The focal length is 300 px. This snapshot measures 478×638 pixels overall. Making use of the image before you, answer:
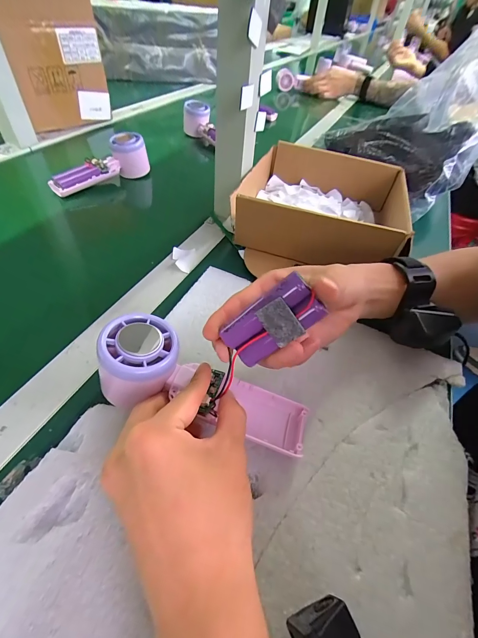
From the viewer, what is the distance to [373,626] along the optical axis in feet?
0.550

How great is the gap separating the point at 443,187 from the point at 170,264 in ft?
1.404

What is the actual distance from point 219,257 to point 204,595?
0.325 meters

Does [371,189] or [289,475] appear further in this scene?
[371,189]

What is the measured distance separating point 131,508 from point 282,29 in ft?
9.296

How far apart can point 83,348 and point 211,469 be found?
190 millimetres

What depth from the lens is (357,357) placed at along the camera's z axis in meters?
0.294

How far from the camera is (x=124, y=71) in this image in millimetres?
934

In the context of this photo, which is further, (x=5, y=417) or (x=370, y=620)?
(x=5, y=417)

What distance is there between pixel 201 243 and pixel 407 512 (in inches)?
13.87

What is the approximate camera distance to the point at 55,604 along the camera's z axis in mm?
165

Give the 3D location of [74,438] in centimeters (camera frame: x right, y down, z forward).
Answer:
(-12.2, 8.9, 22.5)

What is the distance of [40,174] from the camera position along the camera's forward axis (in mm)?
594

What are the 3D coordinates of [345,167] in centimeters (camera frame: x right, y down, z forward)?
(16.7, -23.8, 47.7)

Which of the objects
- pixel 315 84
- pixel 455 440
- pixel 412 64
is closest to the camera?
pixel 455 440

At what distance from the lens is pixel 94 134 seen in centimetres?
67.7

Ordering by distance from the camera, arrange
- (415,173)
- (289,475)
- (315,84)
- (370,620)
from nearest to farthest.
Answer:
(370,620) → (289,475) → (415,173) → (315,84)

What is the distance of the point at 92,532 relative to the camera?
18.9cm

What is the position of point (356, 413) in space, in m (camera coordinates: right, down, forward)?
(0.099, 0.079, 0.254)

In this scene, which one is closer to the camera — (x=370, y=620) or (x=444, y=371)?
(x=370, y=620)

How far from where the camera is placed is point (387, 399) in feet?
0.870

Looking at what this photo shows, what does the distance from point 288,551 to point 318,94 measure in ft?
4.117

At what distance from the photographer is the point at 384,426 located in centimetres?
24.8
